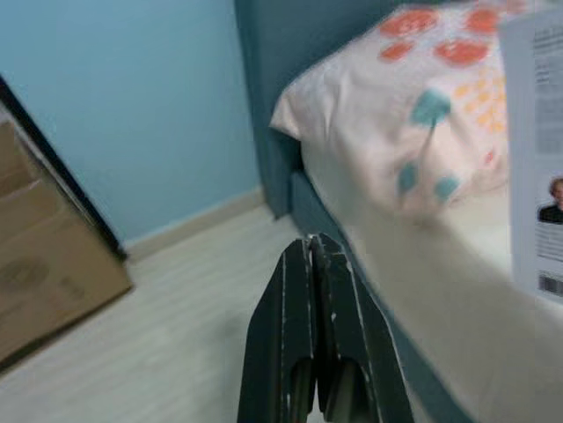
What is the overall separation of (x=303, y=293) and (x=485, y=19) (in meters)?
0.66

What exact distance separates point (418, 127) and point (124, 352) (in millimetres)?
766

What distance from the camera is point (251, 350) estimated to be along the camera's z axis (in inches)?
2.76

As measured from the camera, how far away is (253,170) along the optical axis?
0.97 meters

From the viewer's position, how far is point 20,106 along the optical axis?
61.3 cm

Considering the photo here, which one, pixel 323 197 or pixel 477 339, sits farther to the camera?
pixel 323 197

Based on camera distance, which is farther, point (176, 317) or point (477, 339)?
point (176, 317)

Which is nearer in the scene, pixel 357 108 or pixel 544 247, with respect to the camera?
pixel 544 247

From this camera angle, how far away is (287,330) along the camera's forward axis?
68 millimetres

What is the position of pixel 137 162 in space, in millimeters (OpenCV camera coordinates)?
(-325, -109, 793)

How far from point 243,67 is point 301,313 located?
74.0 cm

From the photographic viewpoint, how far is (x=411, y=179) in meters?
0.45

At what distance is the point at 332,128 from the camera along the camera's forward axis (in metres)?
0.56

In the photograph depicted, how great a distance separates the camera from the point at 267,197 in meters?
1.01

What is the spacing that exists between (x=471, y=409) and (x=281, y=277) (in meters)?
0.54

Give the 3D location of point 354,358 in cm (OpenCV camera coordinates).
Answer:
(1.2, 2.5, 6.3)

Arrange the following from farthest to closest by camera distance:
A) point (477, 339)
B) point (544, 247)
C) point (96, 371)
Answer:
point (96, 371), point (477, 339), point (544, 247)

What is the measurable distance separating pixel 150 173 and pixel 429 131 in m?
0.61

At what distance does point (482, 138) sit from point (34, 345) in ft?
3.22

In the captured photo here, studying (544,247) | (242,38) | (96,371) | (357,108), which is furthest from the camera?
(96,371)

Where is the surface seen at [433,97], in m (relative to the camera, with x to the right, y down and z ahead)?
(0.188, -0.146, 0.460)

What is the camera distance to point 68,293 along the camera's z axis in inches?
31.12

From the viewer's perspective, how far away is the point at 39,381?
0.79 metres
